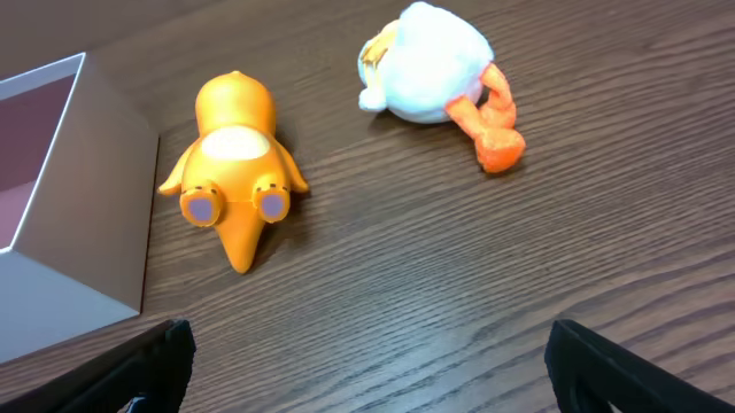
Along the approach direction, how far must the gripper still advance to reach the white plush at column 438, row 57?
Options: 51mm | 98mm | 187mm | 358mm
187mm
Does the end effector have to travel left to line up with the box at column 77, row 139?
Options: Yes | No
Yes
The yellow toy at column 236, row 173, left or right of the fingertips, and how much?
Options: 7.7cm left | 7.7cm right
7.7cm left
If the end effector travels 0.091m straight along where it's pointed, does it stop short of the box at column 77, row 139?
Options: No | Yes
Yes
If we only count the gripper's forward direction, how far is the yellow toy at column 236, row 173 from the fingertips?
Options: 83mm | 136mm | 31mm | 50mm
136mm
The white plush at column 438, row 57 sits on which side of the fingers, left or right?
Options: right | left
right
